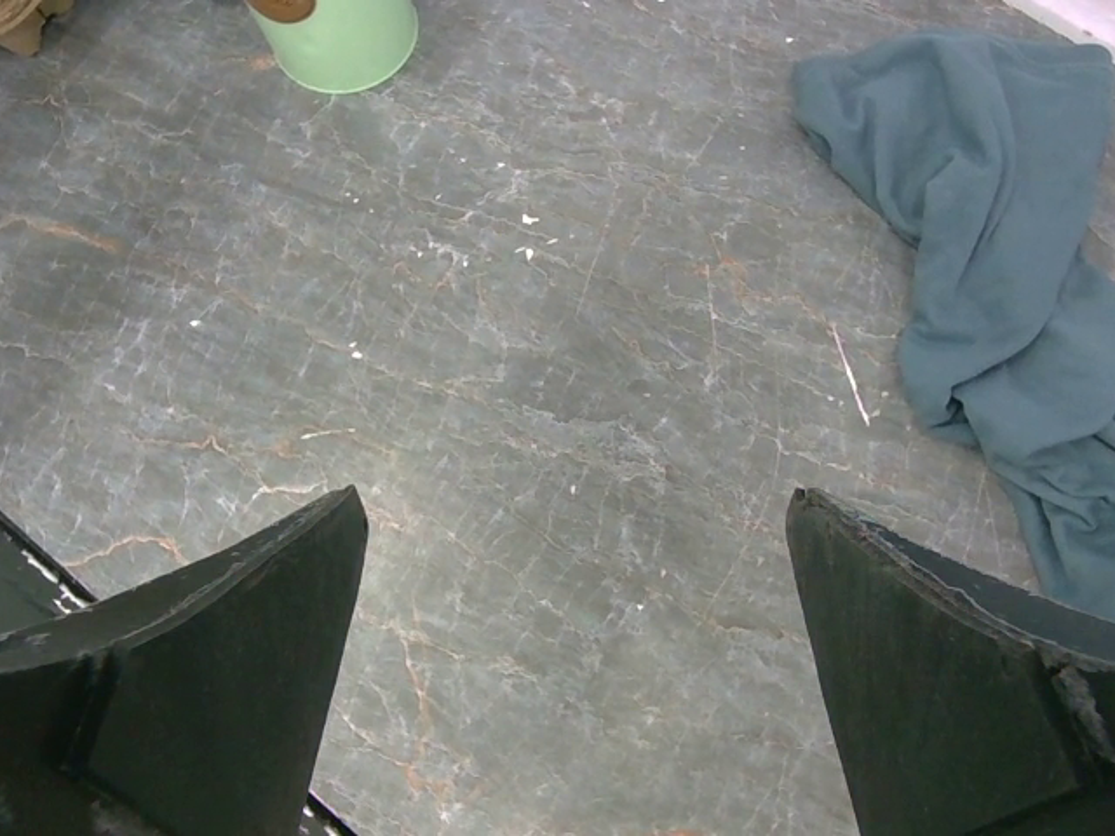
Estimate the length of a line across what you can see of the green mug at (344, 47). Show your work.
True span ≈ 9.4 cm
Endpoints: (270, 47), (413, 47)
Span in pixels = 413 - 270 = 143 px
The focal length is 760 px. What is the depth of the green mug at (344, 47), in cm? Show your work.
Distance from the camera = focal length · true span / span in pixels = 760 · 9.4 / 143 = 50.0 cm
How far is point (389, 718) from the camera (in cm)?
42.5
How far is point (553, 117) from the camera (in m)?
0.522
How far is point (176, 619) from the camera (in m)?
0.083
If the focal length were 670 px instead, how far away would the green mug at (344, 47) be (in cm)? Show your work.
Distance from the camera = focal length · true span / span in pixels = 670 · 9.4 / 143 = 44.0 cm
